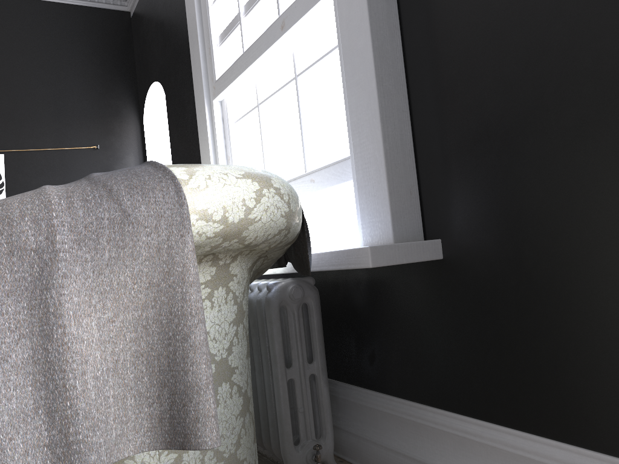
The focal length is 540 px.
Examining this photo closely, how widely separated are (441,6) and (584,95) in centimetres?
60

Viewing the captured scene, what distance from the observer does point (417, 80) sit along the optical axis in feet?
5.99

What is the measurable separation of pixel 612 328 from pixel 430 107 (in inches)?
34.6

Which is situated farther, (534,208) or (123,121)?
(123,121)

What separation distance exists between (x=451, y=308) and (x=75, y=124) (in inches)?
172

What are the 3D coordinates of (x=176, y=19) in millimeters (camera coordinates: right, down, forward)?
(-1012, -1699, 4068)

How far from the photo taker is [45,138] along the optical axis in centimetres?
485

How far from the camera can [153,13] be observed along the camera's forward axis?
15.1ft

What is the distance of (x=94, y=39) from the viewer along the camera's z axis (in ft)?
16.8

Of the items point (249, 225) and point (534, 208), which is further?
point (534, 208)

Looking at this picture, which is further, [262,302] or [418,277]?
[262,302]

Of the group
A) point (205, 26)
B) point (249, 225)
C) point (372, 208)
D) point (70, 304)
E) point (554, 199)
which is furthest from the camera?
point (205, 26)

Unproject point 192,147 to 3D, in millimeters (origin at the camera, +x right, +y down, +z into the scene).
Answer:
(-866, -704, 3967)

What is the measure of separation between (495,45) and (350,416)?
62.0 inches

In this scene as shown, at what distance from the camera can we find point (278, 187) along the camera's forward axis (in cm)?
126

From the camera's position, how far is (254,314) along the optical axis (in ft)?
7.38

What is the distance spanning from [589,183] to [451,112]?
52 cm

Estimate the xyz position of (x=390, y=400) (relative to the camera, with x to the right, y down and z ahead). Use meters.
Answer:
(0.32, 0.62, 2.09)

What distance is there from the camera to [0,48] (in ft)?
15.5

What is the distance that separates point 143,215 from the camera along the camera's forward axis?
98 centimetres

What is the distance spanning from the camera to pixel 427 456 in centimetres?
190

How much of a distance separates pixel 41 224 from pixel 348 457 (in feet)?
6.02

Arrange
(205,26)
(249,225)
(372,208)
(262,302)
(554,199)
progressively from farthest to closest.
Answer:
(205,26)
(262,302)
(372,208)
(554,199)
(249,225)
